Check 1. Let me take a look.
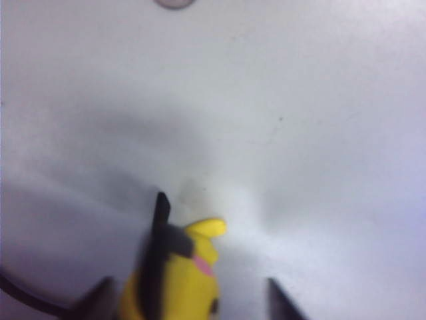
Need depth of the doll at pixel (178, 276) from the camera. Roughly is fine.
about 88 mm

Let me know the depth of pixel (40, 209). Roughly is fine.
about 127 mm

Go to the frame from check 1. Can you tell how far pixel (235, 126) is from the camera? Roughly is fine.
about 106 mm

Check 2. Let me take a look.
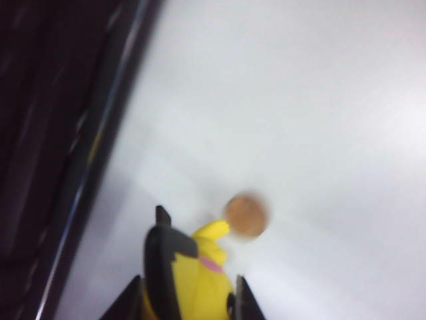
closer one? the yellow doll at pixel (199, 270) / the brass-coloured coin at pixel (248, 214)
the yellow doll

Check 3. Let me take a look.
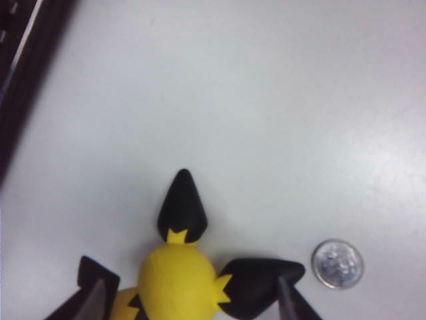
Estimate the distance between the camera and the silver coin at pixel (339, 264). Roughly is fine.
about 115 mm

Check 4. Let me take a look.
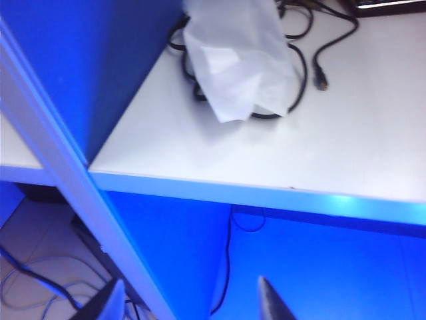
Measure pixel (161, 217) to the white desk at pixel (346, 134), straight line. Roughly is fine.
about 246 mm

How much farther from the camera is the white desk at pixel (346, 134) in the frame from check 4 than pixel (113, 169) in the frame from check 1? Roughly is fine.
142 mm

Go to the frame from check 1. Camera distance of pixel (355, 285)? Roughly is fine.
about 119 mm

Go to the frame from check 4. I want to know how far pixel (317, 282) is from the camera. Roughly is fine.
about 754 mm

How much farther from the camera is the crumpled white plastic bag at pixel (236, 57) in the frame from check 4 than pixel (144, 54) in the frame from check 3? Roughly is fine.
169 mm

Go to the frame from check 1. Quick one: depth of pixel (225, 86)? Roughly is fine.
about 102 mm

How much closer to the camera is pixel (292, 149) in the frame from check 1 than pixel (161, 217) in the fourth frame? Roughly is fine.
285 mm

